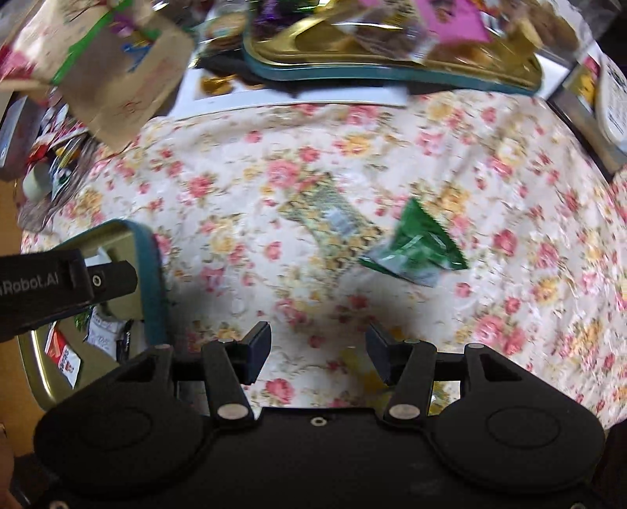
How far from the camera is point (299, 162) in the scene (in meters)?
0.234

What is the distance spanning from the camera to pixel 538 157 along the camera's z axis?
0.203 m

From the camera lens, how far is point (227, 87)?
236mm

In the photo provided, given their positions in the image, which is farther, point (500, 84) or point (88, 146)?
point (88, 146)

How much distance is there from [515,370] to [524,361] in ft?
0.621

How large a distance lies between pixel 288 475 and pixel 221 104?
272 millimetres

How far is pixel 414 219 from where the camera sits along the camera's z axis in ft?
0.609

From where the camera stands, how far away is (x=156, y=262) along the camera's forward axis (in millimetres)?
232

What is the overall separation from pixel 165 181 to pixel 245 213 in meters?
0.094

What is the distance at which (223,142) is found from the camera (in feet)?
0.774

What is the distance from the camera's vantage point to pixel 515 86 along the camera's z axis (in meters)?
0.190

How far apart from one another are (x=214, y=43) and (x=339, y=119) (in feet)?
0.480

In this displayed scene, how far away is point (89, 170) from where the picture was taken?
248 mm

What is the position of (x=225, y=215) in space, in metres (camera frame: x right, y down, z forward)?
(-0.081, -0.035, 0.237)

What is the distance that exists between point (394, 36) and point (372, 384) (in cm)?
26.3

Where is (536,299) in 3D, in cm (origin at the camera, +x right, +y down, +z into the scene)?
(18.8, 3.7, 20.2)

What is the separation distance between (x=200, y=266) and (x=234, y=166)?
91 mm

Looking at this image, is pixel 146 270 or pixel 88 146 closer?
pixel 146 270

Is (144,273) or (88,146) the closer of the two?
(144,273)

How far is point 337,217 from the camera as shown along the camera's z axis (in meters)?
0.219

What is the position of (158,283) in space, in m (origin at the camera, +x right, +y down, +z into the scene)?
(-0.144, 0.023, 0.229)
